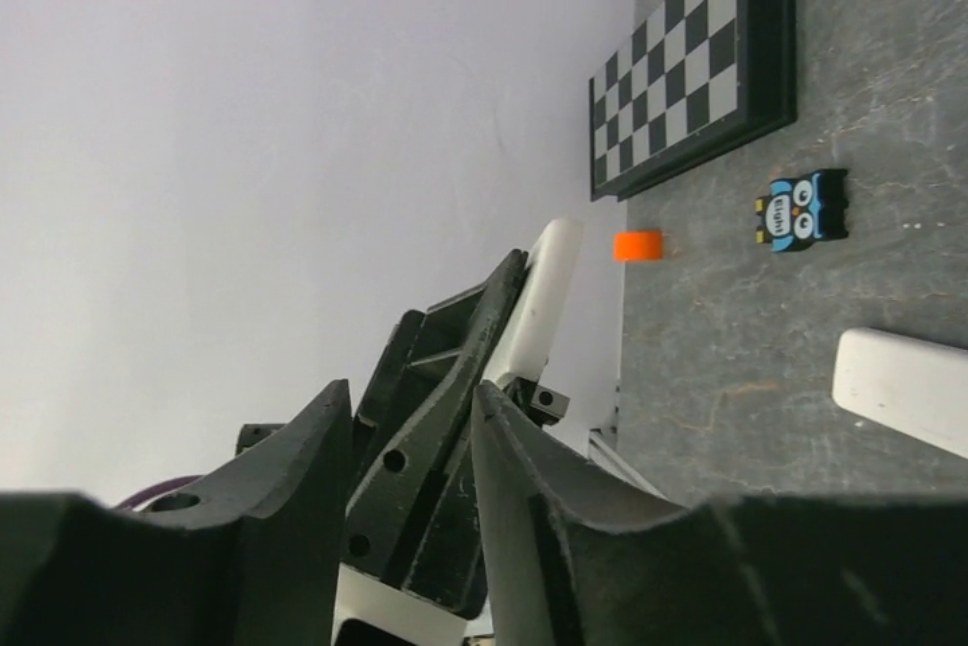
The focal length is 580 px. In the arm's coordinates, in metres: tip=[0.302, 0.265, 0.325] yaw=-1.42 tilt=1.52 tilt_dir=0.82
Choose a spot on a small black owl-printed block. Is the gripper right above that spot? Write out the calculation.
Small black owl-printed block: pixel (803, 210)
Where the gripper would land: right of the image
Gap right in the image ~ -0.232 m
Gap up in the image ~ 0.102 m
Image right, in the arm's axes = (cos(yaw), sin(yaw)) = (cos(-1.42), sin(-1.42)) = (0.150, -0.989)
Image up, in the arm's axes = (-sin(yaw), cos(yaw)) = (0.989, 0.150)
Move = gap right * image right + gap up * image up = -0.232 * (0.150, -0.989) + 0.102 * (0.989, 0.150) = (0.066, 0.245) m
Target = tip + move = (0.302, 0.265) + (0.066, 0.245) = (0.368, 0.510) m
Length of the move = sqrt(0.066**2 + 0.245**2) = 0.254 m
Lined up (within 0.02 m)? 0.254 >= 0.02, so no
